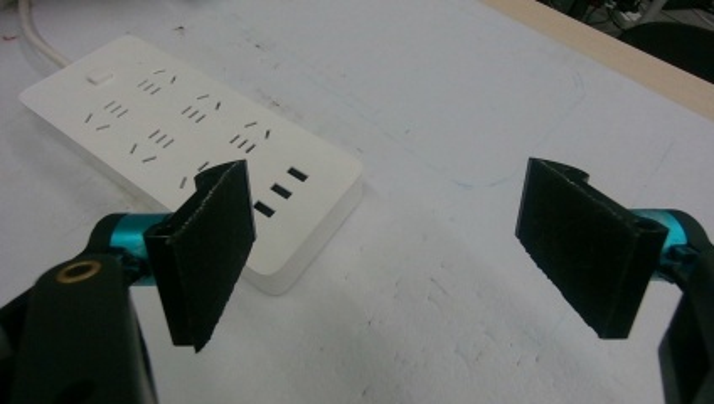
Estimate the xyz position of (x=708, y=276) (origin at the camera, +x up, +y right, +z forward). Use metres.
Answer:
(-0.014, 0.066, 0.068)

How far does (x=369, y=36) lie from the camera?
32.5cm

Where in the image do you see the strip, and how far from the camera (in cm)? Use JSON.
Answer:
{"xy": [184, 127], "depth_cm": 22.1}

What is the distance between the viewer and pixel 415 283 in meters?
0.20

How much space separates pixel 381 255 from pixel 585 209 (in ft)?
0.45

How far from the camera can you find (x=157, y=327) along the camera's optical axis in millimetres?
186

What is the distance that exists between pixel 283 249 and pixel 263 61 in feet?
0.62

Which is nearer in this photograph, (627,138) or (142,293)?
(142,293)

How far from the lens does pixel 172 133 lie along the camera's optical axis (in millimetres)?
218

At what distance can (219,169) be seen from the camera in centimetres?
10.3

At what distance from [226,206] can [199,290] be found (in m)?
0.02

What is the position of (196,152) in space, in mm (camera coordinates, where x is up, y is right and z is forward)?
(29, -92, 211)

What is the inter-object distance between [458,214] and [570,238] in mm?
140

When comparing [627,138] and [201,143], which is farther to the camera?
[627,138]

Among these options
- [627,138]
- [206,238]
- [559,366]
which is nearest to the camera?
[206,238]

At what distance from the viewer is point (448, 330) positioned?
19.2 centimetres

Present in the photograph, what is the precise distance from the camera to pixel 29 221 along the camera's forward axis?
0.21m

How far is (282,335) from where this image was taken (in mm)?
187
